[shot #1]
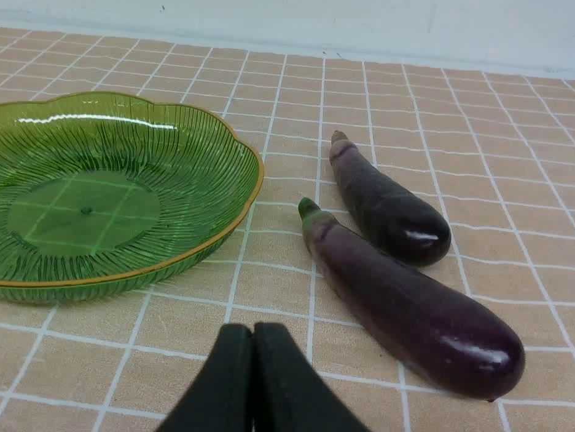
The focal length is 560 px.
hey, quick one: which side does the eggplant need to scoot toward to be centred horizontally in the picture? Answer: left
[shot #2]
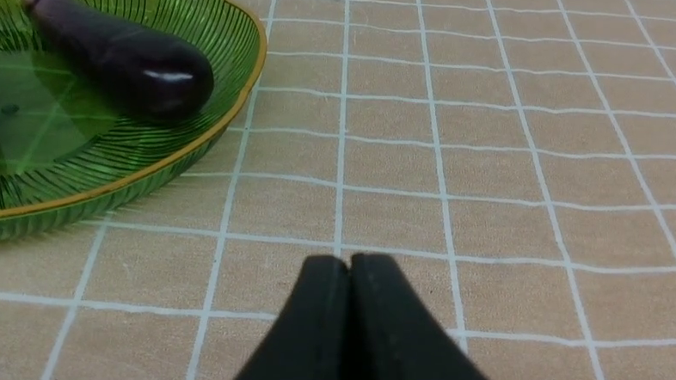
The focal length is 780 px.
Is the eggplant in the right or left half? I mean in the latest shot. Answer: left
